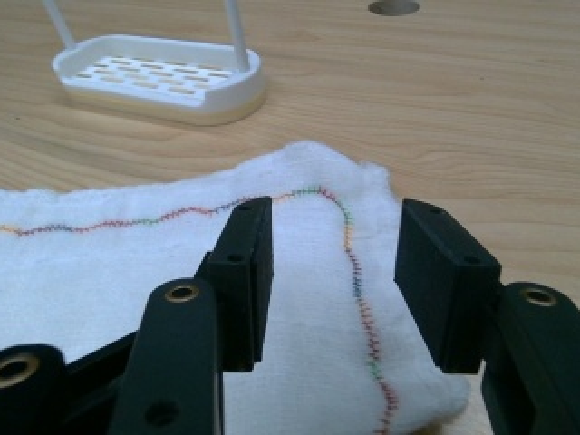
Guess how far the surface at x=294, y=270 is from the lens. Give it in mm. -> 162 mm.
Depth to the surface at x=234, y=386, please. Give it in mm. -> 129 mm.
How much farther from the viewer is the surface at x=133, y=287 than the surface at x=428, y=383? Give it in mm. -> 40 mm.
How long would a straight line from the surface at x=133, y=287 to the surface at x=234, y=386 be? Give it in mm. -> 63 mm.
